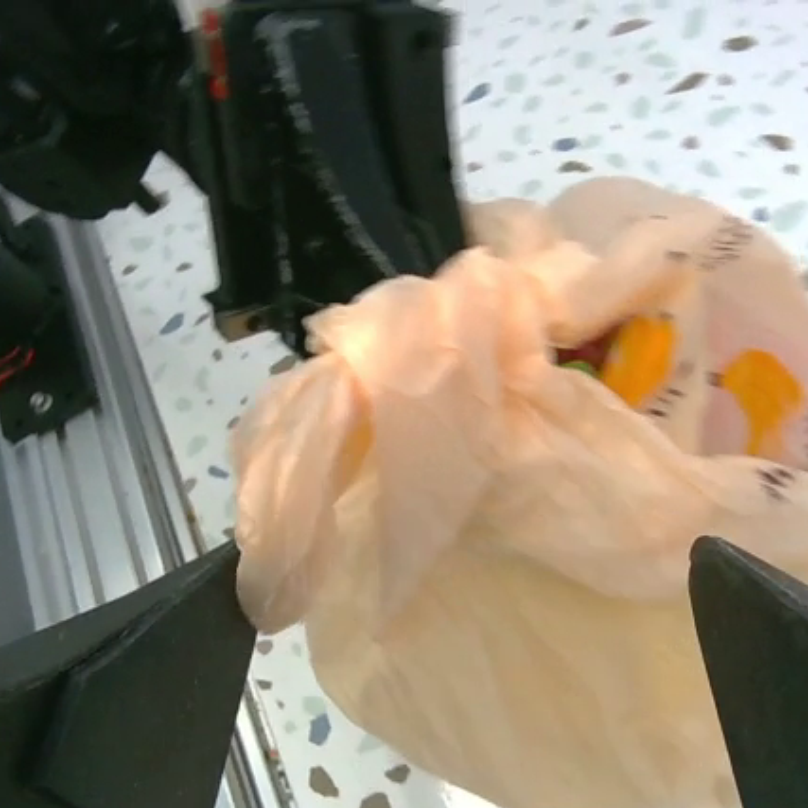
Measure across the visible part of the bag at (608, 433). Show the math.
Physical span ≈ 21.2 cm
Edge pixels: (394, 748), (750, 226)
Span in pixels = √((750 - 394)² + (748 - 226)²) = 632 px
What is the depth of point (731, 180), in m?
0.455
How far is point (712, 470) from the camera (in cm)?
21.7
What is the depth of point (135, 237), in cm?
56.7
